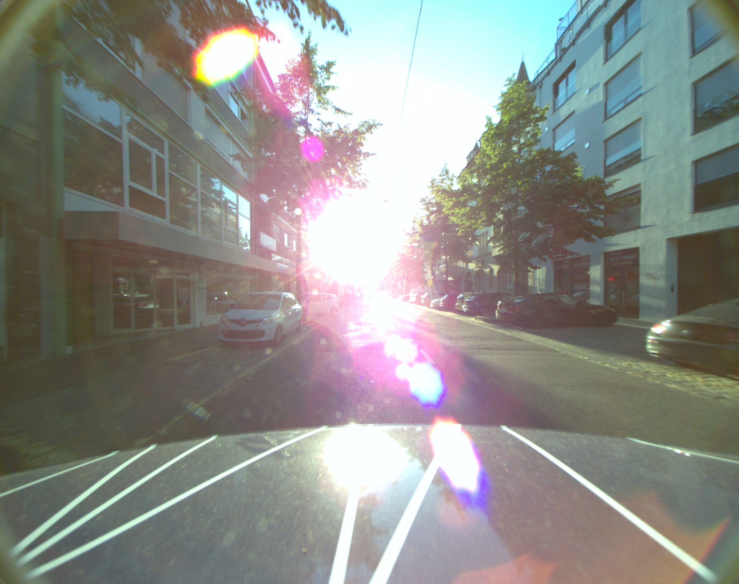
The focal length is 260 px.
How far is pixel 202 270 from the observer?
10553 mm

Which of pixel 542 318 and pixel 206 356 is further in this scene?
pixel 542 318

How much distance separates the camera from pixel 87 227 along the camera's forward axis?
5.46 m

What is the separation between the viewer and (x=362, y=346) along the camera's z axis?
307 inches

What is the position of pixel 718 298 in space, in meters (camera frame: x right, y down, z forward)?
(12.77, 0.12, 9.54)

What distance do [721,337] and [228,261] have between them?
12548 mm

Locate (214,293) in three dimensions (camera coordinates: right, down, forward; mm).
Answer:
(-9119, -95, 15140)

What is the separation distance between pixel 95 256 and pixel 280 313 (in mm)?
5238

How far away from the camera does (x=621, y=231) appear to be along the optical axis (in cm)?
1284

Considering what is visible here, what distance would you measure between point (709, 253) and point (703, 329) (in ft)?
30.3

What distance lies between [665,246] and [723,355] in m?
10.2

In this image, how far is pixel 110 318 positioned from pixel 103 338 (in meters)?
0.66

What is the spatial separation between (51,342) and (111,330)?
357 centimetres

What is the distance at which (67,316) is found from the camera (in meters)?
5.84

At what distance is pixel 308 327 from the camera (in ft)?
38.4

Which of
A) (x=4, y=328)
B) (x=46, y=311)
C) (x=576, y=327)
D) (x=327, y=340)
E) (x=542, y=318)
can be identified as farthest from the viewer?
(x=576, y=327)

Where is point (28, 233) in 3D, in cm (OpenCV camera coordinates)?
(-683, -121, 517)

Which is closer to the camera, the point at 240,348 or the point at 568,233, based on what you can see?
the point at 240,348

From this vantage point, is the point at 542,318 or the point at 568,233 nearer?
the point at 542,318

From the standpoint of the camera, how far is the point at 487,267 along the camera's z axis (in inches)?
1079

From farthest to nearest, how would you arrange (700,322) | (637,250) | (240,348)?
(637,250) > (240,348) > (700,322)

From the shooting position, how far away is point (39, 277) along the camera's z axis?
5.36 meters

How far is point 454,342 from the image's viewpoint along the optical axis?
329 inches
